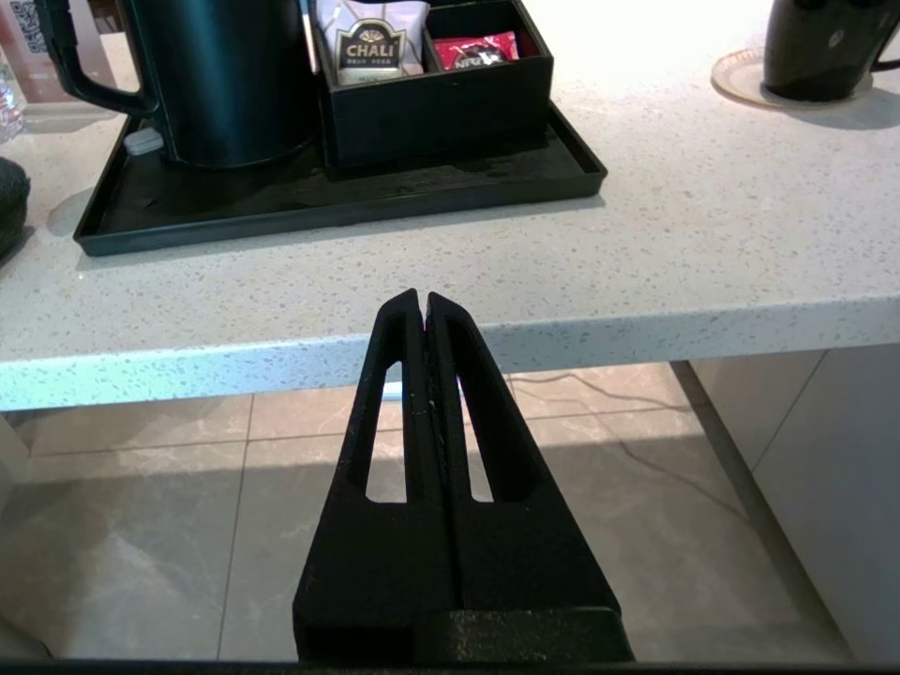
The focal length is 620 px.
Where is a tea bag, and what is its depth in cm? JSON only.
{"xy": [371, 29], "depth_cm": 46.8}
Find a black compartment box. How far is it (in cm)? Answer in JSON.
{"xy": [438, 111], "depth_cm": 45.9}
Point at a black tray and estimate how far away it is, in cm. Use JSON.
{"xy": [163, 204], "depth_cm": 44.4}
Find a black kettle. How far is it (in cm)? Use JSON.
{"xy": [225, 97], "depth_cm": 44.1}
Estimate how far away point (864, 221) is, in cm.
38.3
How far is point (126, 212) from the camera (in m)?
0.438
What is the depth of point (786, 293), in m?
0.343
